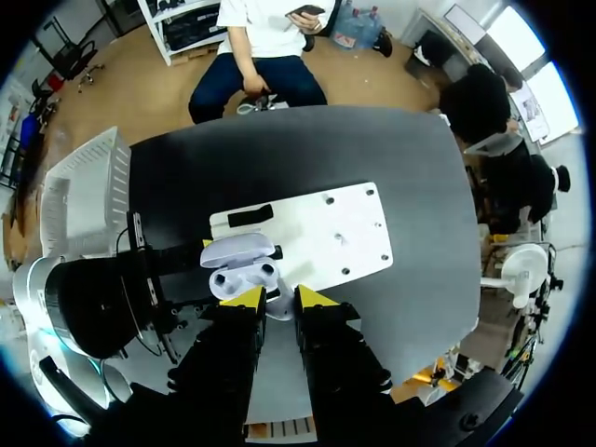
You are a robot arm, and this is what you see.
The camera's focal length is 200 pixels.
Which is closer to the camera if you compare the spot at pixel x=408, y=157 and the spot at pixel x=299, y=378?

spot at pixel x=299, y=378

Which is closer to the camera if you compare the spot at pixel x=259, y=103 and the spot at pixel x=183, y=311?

spot at pixel x=183, y=311

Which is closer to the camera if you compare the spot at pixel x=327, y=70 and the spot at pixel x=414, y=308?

spot at pixel x=414, y=308

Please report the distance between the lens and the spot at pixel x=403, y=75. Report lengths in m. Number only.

1.346

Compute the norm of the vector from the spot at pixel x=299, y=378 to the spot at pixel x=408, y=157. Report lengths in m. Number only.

0.514

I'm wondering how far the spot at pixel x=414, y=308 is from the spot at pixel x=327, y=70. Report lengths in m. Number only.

1.662

